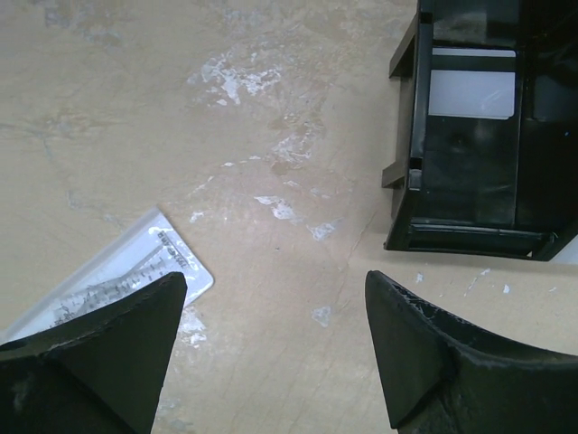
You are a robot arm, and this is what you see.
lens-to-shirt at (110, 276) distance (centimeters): Not in this picture
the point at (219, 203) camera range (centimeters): 29.5
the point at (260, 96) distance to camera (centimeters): 29.5
